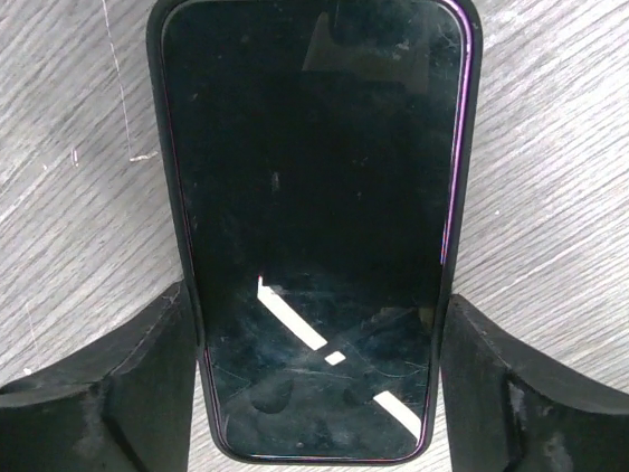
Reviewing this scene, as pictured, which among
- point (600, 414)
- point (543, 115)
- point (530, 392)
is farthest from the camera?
point (543, 115)

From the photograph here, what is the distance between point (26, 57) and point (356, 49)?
85mm

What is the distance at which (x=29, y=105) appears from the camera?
5.14 inches

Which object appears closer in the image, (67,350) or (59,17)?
(59,17)

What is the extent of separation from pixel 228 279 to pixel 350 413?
58 millimetres

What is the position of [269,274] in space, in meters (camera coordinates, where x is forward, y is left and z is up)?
(0.130, 0.012, -0.010)

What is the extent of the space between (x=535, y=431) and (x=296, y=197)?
0.074 m

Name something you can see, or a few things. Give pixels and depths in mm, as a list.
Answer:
- phone case [168,145]: 118 mm

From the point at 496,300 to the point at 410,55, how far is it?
84 mm

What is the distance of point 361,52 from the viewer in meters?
0.105

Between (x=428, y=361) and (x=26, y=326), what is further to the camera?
(x=26, y=326)

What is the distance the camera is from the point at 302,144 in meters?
0.114

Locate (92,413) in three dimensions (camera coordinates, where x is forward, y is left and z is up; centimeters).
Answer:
(6.9, 3.1, -2.5)

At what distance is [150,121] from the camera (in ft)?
0.430

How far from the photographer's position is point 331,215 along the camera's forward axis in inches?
4.78

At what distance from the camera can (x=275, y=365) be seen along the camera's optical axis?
0.144 metres

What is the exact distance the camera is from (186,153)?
0.386ft

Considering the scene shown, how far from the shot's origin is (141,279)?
0.502 ft
